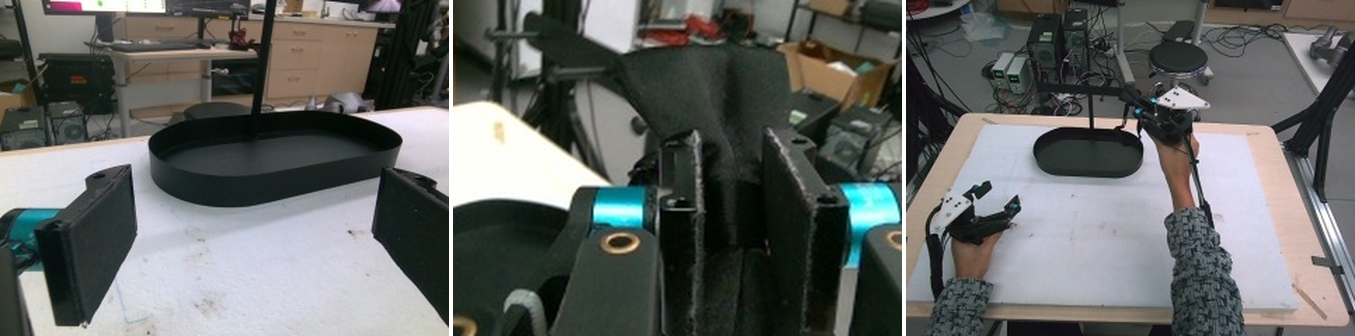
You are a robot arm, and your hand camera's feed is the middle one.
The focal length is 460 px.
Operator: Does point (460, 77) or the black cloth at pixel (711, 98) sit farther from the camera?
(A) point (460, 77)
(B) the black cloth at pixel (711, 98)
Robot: A
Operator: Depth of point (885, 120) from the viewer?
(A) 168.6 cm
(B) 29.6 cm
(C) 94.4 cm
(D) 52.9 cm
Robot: A
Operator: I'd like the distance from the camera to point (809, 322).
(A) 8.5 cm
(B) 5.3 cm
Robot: A
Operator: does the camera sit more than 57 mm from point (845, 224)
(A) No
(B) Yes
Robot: B
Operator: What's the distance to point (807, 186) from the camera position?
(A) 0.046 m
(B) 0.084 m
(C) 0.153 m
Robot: B
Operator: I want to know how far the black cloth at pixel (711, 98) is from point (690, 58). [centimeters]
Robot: 1.3 cm
